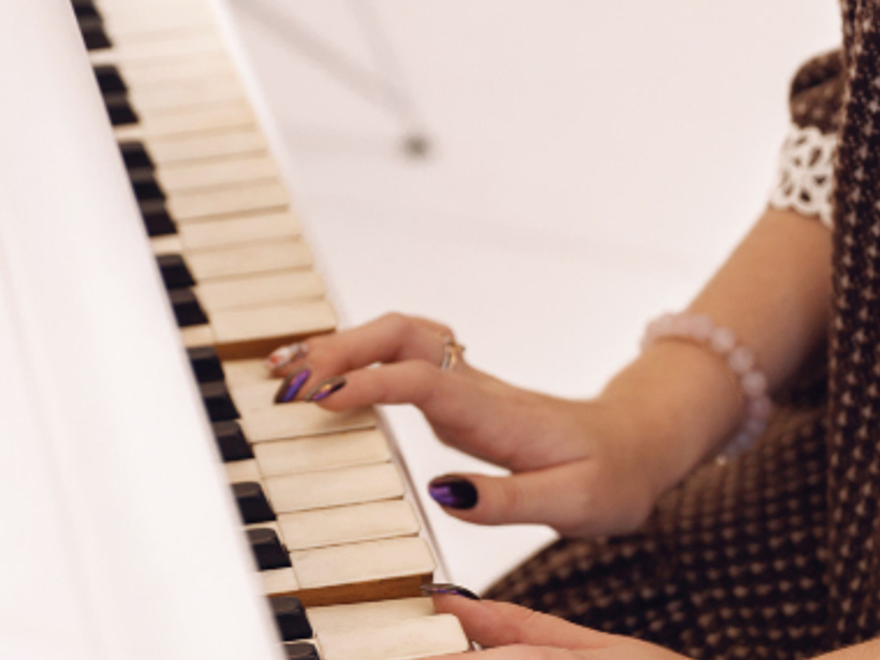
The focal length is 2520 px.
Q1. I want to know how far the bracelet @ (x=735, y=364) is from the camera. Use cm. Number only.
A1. 107.0

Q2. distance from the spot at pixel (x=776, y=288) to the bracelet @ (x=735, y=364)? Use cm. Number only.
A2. 3.6

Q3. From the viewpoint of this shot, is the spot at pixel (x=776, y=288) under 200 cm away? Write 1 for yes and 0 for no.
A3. 1

